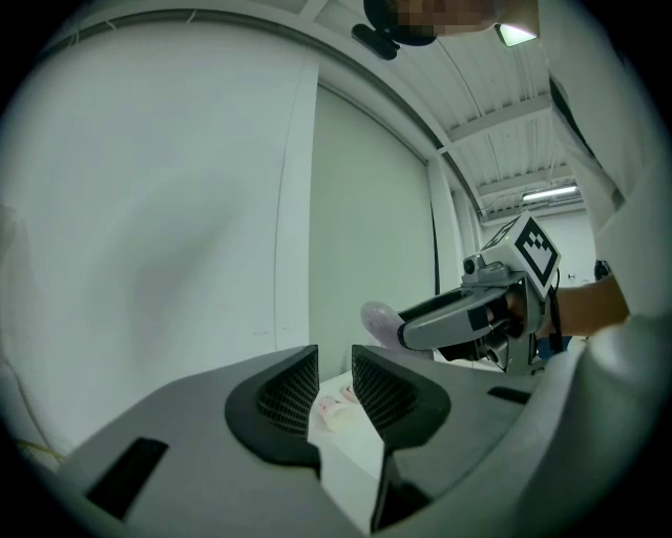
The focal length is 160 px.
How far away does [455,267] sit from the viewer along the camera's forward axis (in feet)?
4.658

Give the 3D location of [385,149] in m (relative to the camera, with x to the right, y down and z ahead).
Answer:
(0.419, -1.007, 1.125)

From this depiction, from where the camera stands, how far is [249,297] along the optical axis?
1.156 feet

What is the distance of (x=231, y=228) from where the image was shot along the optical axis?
34.1 centimetres

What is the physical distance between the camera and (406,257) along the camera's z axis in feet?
3.586

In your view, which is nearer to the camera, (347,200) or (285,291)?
(285,291)

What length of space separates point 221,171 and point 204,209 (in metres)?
0.117

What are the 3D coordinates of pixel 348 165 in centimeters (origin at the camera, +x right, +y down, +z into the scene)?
(6.9, -60.2, 82.8)

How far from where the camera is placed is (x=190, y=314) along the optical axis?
27.1cm

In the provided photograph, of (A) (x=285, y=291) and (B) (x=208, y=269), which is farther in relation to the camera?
(A) (x=285, y=291)

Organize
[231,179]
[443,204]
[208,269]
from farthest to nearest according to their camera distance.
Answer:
[443,204], [231,179], [208,269]

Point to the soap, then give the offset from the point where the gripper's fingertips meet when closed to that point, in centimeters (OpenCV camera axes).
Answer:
[378,316], offset (3.4, -0.6, 4.0)

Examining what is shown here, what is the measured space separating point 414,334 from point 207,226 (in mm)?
442

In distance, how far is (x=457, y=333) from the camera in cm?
10.8

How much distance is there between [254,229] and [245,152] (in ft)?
0.799

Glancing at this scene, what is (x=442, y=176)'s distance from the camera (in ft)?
4.969

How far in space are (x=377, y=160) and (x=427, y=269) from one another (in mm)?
1009

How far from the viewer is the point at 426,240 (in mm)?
1369
